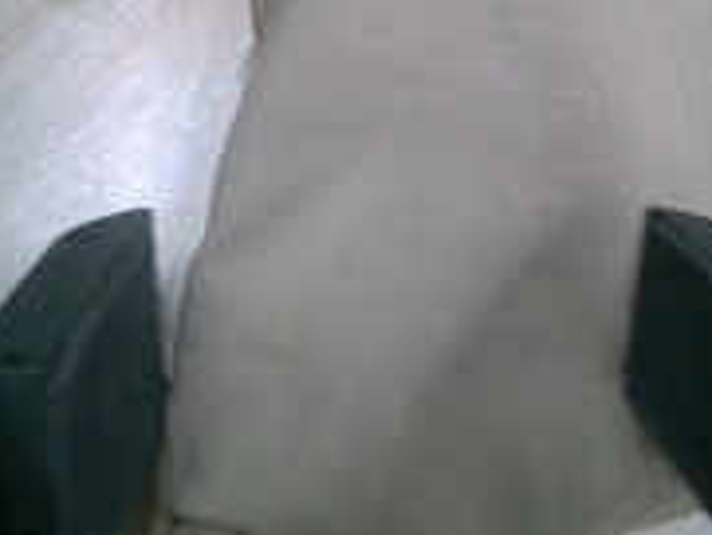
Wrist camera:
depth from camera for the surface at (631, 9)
around 12.5 cm
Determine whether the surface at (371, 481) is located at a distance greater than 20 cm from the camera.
no
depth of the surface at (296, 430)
around 9.4 cm
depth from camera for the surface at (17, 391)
around 6.4 cm
